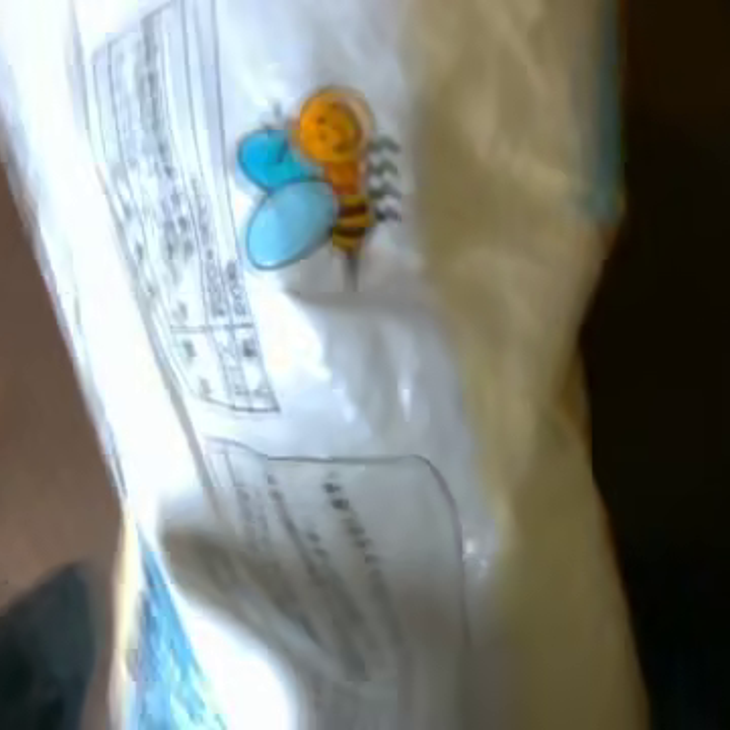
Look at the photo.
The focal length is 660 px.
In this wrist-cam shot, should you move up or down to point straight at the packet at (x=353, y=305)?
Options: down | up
up
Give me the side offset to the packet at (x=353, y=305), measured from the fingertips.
right 0.003 m
